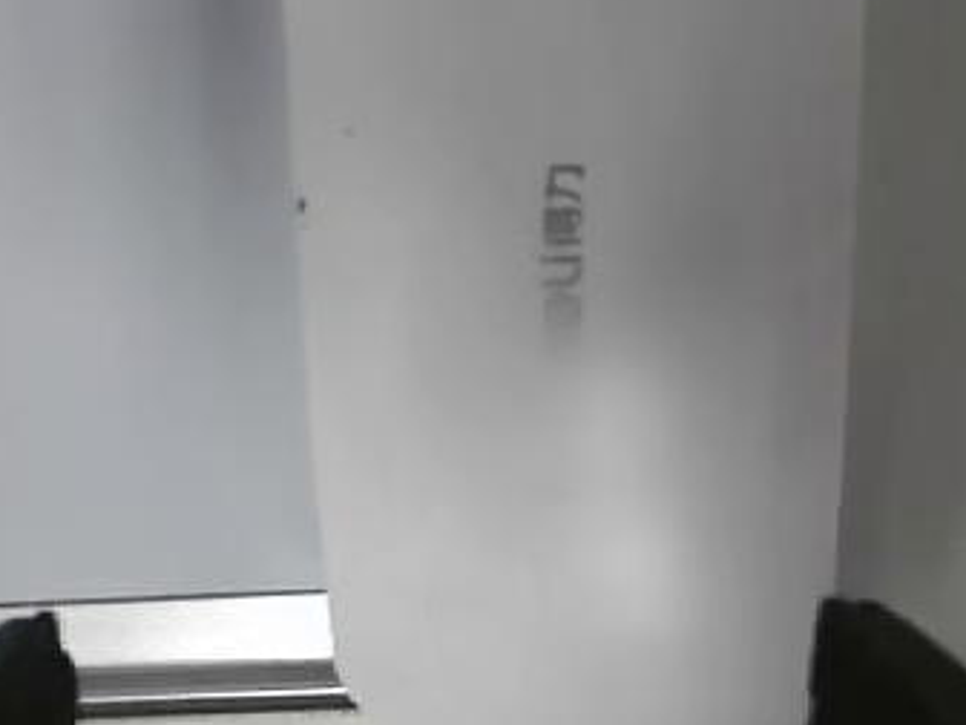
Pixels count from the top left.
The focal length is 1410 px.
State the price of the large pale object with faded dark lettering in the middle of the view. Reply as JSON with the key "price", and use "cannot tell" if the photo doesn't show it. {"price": "cannot tell"}
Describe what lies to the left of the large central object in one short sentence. There is a smooth, plain blue-grey surface with a shiny, light-coloured strip along its lower edge.
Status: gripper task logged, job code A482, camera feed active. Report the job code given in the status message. The job code is A482.
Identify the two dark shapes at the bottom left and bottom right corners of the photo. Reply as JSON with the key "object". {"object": "gripper fingers"}
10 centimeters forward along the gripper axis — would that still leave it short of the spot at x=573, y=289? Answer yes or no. no
